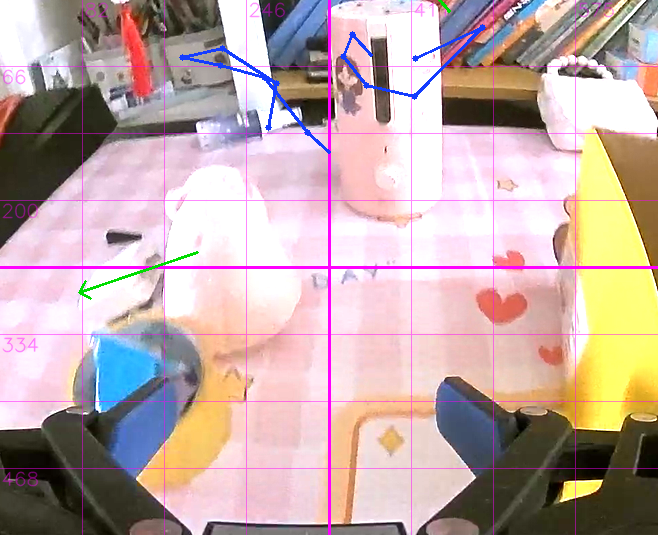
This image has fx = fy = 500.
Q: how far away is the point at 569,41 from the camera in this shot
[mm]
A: 535
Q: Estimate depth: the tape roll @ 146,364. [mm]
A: 221
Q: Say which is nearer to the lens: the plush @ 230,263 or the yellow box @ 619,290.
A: yellow box
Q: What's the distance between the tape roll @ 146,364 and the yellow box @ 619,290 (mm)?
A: 213
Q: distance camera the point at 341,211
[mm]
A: 423
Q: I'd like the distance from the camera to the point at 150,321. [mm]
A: 275
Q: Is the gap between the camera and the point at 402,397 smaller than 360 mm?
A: Yes
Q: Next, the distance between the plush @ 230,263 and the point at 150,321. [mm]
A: 58
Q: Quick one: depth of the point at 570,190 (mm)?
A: 421
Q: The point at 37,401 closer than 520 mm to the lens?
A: Yes
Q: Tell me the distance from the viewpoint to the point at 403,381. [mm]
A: 280
